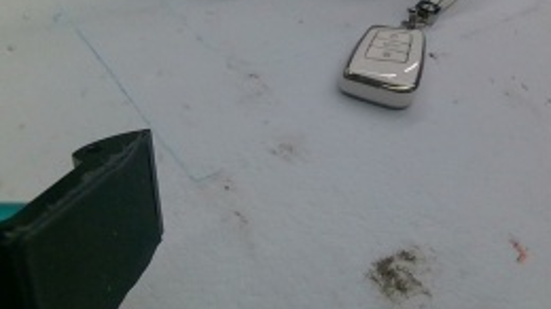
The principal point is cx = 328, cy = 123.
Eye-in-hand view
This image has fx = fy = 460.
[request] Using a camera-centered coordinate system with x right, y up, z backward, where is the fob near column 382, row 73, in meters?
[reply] (0.027, 0.026, -0.234)
